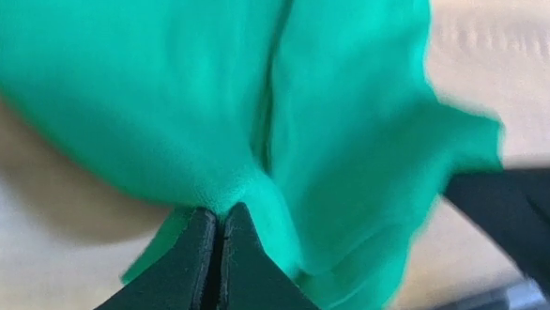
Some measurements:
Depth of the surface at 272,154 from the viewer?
around 274 millimeters
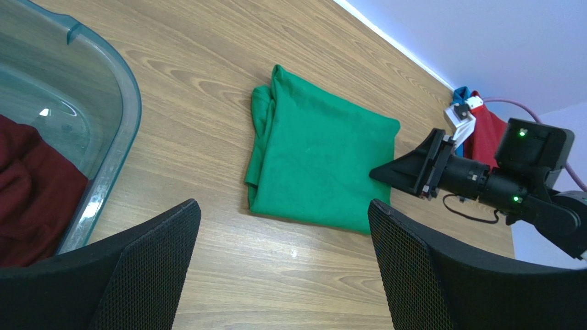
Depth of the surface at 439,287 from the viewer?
around 77 millimeters
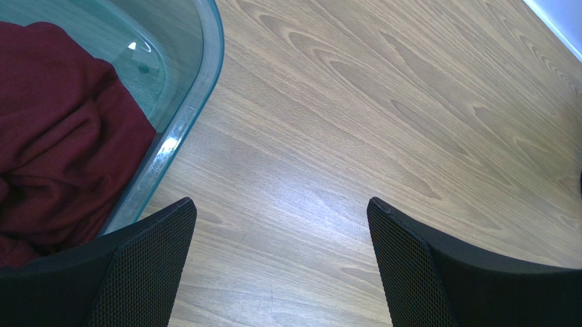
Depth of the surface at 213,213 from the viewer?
around 293 millimeters
